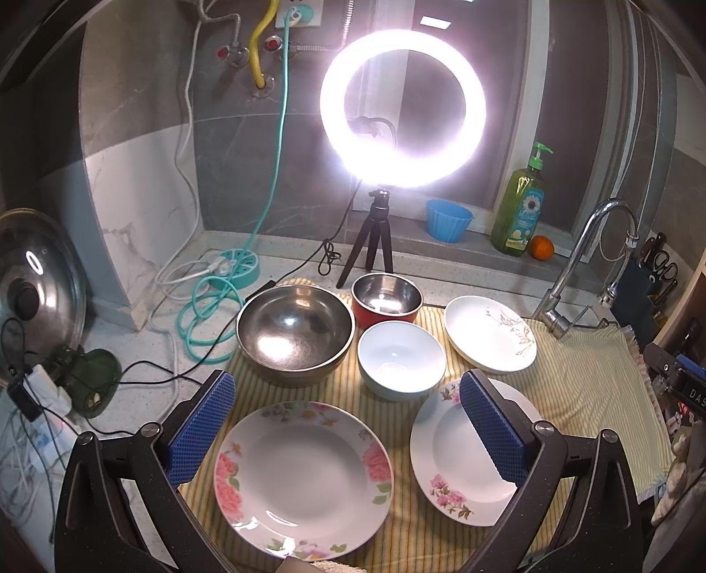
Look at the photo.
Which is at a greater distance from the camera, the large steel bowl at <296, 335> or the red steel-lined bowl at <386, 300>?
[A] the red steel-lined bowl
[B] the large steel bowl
A
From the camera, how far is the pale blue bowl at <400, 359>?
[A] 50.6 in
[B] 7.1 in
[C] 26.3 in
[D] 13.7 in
D
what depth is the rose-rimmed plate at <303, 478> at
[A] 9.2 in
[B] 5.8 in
A
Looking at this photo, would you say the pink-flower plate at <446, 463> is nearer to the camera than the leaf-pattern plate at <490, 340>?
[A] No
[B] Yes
B
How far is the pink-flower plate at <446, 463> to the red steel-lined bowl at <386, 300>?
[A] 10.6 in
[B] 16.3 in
A
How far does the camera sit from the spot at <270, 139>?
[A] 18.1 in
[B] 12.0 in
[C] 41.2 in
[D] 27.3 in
A
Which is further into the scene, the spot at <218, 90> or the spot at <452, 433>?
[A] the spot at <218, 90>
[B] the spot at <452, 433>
A
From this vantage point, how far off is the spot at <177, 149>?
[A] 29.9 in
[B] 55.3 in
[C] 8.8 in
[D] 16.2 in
D
